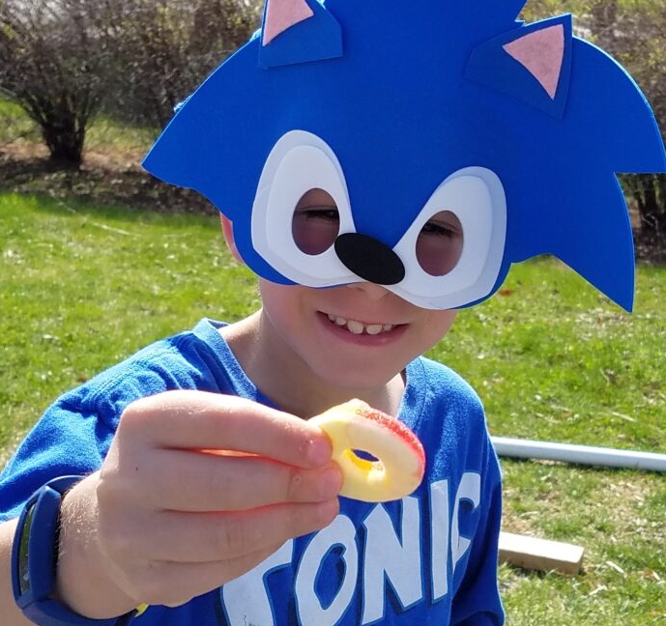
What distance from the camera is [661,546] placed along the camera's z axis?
4.06 meters

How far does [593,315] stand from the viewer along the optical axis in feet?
22.3

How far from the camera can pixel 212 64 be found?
9224 millimetres

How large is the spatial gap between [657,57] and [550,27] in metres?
7.76

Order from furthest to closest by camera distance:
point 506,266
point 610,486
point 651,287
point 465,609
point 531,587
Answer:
point 651,287 > point 610,486 > point 531,587 > point 465,609 > point 506,266

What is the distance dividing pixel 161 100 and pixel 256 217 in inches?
334

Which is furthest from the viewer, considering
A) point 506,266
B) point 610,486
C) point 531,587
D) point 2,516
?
point 610,486

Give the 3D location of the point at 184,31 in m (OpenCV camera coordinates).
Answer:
(-1.26, -2.39, 9.31)

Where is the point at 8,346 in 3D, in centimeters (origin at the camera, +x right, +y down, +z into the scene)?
(-167, 17, 561)

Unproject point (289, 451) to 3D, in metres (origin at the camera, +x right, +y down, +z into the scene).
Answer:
(-0.03, 0.11, 0.83)

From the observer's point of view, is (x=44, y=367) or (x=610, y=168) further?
(x=44, y=367)

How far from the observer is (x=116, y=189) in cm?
931

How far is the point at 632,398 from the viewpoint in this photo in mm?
5554

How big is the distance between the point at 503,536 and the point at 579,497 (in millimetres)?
617

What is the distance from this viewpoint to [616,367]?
19.5ft

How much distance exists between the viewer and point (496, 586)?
1.59 meters

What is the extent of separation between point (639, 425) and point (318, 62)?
4.36 m

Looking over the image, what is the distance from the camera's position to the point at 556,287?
7.34 metres

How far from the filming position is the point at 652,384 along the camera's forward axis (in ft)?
18.9

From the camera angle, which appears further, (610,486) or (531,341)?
(531,341)

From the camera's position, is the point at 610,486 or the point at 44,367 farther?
the point at 44,367

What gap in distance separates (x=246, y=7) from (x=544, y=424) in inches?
214

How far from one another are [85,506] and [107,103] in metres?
9.17
